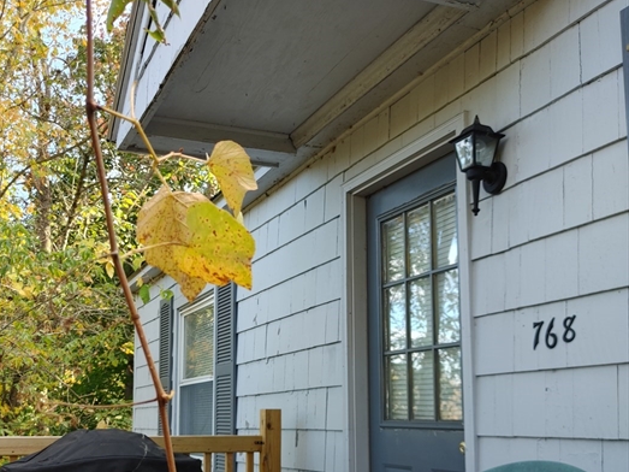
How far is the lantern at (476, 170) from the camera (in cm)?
239.7
